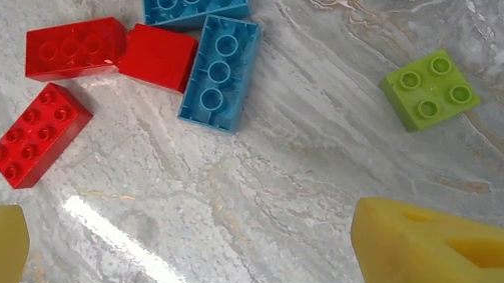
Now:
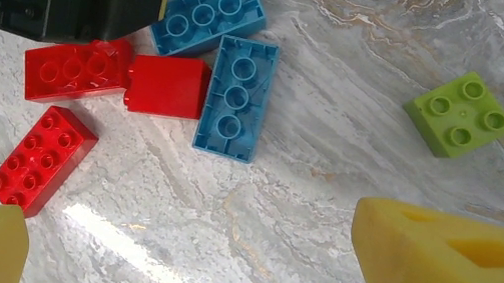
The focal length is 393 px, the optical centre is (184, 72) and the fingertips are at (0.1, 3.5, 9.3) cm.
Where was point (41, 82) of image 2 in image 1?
[40, 61]
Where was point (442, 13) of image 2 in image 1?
out of view
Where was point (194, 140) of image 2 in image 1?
[180, 112]
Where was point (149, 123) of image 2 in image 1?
[140, 100]
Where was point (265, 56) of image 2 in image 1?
[247, 35]
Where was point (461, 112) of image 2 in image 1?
[429, 87]
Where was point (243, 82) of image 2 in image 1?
[226, 58]
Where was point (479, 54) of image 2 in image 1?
[451, 35]
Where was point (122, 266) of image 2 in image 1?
[112, 234]
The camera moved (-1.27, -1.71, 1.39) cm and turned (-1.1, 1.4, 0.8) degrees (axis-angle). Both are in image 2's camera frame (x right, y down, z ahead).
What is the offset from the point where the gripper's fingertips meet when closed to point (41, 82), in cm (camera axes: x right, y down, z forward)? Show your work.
Same point in image 1: (40, 61)
Lens distortion: small
With the camera's turn undone = (40, 61) rotated by (1.1, -1.4, -0.8) degrees = (29, 55)
Shift in y = 55 - 82 = -27 px
Pixels from centre = 55 - 72 = -17 px
Depth = (focal length · move down - pixels from centre · move ahead) / shift = (393 · (-1.71) - (-17) · 1.39) / (-27) = (-672.03 - (-23.63)) / (-27) = -648.4 / (-27) = 24.0 cm
Right of the camera = (x - centre x) · depth / focal length = (41 - 184) · 24.0 / 393 = -8.7 cm
Down from the camera = (y - centre y) · depth / focal length = (82 - 72) · 24.0 / 393 = 0.6 cm
From the fingertips = (right, down, depth) - fingertips = (-8.7, 0.6, 24.0) - (0.1, 3.5, 9.3) = (-8.8, -2.9, 14.7) cm
Between the fingers? no
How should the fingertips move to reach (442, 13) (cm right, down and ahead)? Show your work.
Same point in image 1: out of view, so can't triangulate
Depth ≈ 21.2 cm
Right of the camera ≈ 14.1 cm
Down from the camera ≈ -3.2 cm
From the fingertips = (right, down, depth) - fingertips = (14.1, -3.2, 21.2) - (0.1, 3.5, 9.3) = (14.0, -6.7, 11.9) cm
Between the fingers? no
